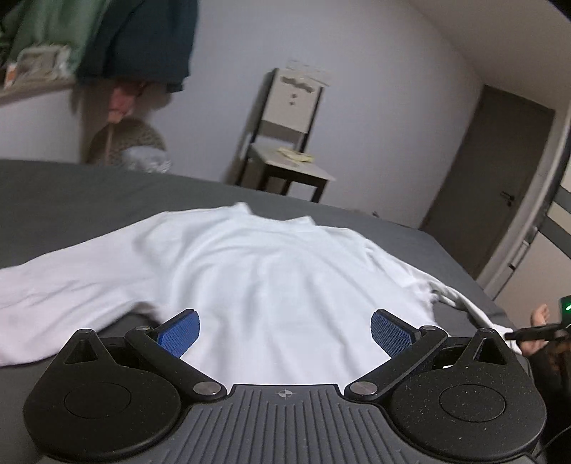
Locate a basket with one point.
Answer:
(132, 146)

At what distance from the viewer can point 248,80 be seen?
53.98 inches

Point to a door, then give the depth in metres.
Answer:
(489,178), 1.976 metres

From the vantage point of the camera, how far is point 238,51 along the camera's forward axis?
1.24m

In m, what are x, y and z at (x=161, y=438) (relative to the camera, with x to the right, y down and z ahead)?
(-0.026, 0.041, 0.043)

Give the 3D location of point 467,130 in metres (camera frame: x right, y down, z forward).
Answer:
(1.964, -1.268, 2.151)

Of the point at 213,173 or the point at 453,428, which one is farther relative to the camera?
the point at 213,173

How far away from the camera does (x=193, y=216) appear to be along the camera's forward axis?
378 mm

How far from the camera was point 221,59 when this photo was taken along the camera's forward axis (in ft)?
4.06

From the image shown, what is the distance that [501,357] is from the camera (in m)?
0.06

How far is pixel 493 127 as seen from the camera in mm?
1878

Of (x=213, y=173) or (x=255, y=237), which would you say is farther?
(x=213, y=173)

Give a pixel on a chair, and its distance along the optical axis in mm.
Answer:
(271, 155), 1359 mm

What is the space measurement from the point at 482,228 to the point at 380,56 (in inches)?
70.53

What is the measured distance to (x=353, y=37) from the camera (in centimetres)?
135.8

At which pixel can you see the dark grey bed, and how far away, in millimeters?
(71, 193), 316 millimeters

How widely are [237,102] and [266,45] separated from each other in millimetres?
413

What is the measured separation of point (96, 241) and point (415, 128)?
2.40m

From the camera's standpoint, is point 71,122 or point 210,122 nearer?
point 71,122

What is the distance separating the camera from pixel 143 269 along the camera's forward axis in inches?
10.14

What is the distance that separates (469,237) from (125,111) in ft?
9.40
